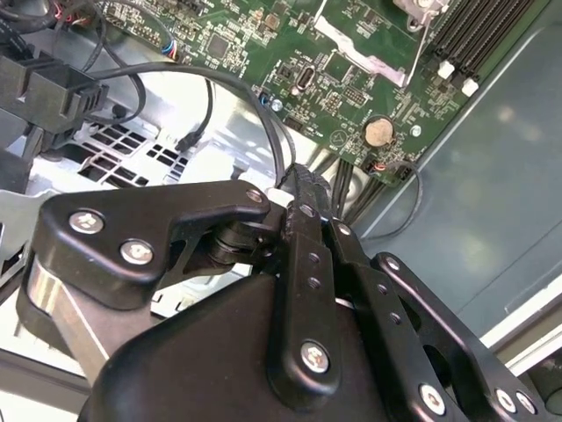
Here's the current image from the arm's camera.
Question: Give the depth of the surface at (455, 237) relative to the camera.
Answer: 19.2 cm or so.

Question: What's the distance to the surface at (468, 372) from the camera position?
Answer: Maybe 8.8 cm.

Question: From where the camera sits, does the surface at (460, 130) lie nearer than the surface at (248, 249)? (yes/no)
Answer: no

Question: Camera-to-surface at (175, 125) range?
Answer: 26.3 cm.

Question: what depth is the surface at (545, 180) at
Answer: Looks like 15.7 cm.

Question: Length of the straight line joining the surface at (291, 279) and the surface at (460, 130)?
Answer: 20.7 cm or so.

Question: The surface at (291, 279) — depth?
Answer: The surface at (291, 279) sits about 8.0 cm away.

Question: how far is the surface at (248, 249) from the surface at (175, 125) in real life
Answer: Looks like 18.2 cm.

